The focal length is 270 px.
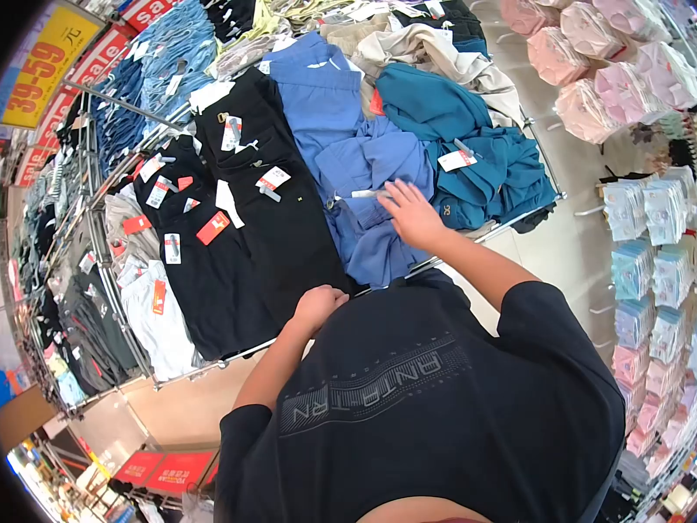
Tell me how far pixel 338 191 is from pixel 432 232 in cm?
25.8

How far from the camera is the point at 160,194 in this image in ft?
2.001

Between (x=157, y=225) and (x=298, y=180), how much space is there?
446 millimetres

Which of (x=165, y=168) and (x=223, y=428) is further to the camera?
(x=165, y=168)

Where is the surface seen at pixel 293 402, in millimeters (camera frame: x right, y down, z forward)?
(-64, 156, 265)

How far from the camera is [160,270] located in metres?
0.694

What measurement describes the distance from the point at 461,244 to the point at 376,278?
0.258 meters

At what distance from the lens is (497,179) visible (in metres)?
0.542

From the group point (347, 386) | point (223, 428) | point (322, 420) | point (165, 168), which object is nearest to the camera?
point (322, 420)

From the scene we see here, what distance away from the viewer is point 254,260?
2.229 ft

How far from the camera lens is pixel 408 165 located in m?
0.574

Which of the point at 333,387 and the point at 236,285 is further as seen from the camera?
the point at 236,285

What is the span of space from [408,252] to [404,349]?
39.9 cm

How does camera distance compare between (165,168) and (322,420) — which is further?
(165,168)

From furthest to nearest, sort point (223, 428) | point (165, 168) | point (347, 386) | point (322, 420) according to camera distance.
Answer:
point (165, 168) → point (223, 428) → point (347, 386) → point (322, 420)

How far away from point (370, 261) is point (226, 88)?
61.3 centimetres

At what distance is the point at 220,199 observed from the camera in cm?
64.2

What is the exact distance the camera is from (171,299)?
688 mm

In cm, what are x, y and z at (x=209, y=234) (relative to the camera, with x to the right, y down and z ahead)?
(-39.3, -7.6, 68.2)

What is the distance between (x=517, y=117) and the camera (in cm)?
54.2

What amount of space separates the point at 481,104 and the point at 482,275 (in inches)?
16.59

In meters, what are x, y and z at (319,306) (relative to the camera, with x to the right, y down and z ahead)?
(-0.060, 0.090, 0.539)

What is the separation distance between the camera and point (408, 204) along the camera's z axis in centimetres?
53.0
